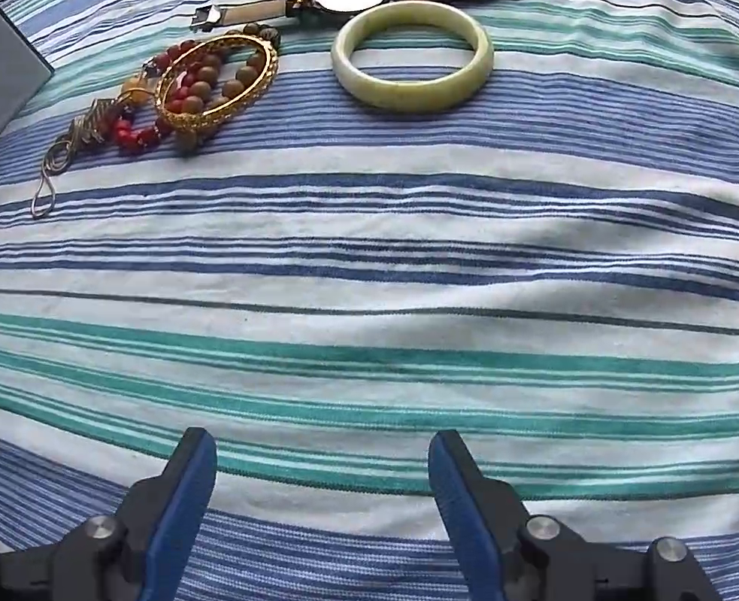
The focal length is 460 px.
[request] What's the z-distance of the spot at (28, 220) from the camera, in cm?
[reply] 20.7 centimetres.
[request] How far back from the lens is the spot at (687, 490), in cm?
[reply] 11.9 centimetres.
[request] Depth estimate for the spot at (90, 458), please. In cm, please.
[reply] 15.3 centimetres.
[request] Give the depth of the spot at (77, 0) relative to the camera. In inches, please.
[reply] 12.2 inches.
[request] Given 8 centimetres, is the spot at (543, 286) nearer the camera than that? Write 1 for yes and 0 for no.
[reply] 0
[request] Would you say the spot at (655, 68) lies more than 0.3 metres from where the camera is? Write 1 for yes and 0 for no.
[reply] 0
